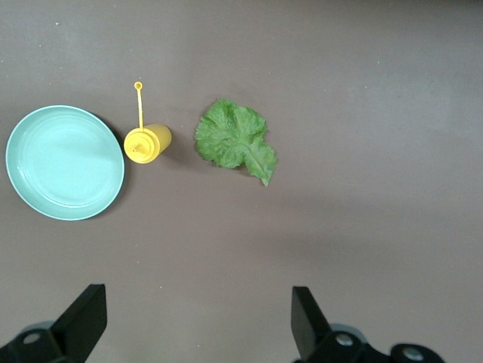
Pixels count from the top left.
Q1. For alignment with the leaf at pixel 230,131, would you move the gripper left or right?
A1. right

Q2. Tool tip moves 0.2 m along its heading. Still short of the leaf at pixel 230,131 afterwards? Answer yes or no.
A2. yes

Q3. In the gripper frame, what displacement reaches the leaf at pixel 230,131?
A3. right: 0.028 m, then up: 0.093 m, then forward: 0.379 m

